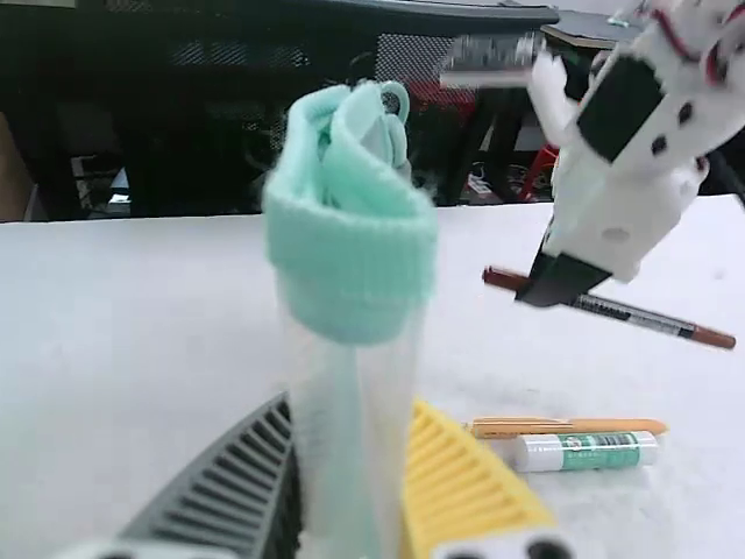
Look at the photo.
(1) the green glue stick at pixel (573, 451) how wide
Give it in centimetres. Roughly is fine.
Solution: It measures about 2 cm.
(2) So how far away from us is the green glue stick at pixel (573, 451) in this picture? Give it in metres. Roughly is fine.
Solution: Depth: 0.29 m.
